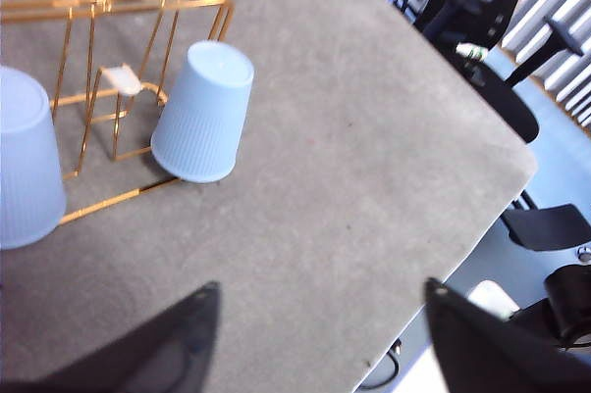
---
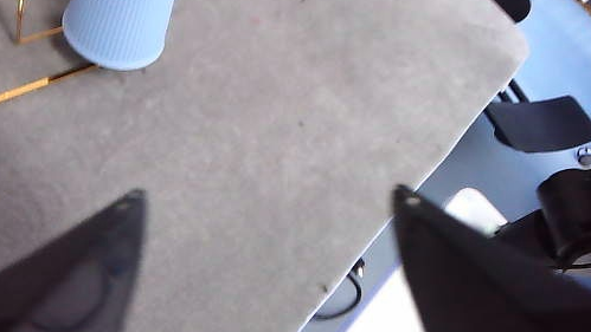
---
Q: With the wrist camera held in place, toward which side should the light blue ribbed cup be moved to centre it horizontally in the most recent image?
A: right
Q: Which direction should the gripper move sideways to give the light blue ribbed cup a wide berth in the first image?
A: right
